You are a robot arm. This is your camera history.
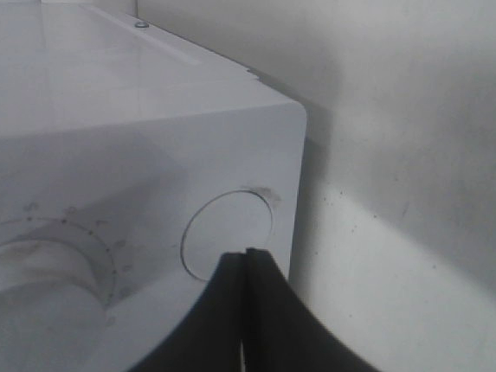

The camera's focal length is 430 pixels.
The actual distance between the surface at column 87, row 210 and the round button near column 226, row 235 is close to 5 centimetres.
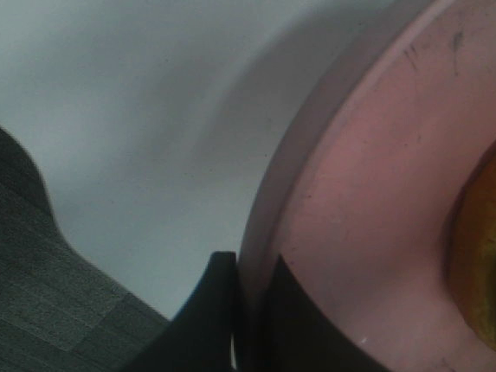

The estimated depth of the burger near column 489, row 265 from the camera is 13 centimetres.
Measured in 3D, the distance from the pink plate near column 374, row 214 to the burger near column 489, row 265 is 4 centimetres.
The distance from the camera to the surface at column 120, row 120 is 19 centimetres.
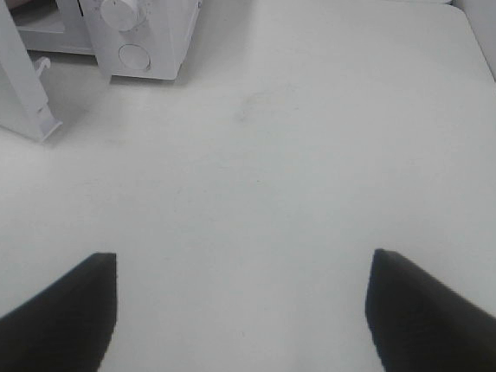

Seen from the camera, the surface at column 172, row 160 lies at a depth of 46 centimetres.
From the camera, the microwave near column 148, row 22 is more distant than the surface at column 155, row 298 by 9 centimetres.
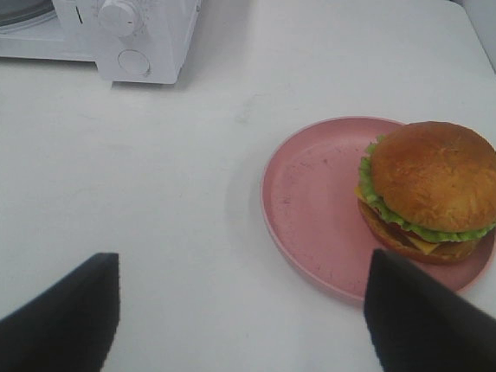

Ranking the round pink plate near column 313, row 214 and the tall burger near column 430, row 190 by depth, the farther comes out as the round pink plate.
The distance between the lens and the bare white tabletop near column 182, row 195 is 43 centimetres.
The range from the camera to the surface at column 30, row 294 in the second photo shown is 122 centimetres.
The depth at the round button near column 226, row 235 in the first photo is 14 centimetres.
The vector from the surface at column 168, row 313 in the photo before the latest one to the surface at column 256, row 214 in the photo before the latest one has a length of 12 centimetres.
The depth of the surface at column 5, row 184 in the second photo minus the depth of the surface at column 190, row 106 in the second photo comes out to 87 centimetres.
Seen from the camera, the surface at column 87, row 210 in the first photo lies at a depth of 12 centimetres.
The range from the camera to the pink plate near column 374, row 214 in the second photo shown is 12 centimetres.
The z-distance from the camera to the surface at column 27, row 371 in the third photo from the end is 133 centimetres.
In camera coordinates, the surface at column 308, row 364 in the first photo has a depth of 7 centimetres.
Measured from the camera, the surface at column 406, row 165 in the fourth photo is 33 centimetres away.
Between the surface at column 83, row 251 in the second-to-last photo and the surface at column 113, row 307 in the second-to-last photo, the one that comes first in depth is the surface at column 113, row 307 in the second-to-last photo.
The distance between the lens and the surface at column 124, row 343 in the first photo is 14 centimetres.
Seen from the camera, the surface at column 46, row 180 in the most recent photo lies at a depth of 44 centimetres.
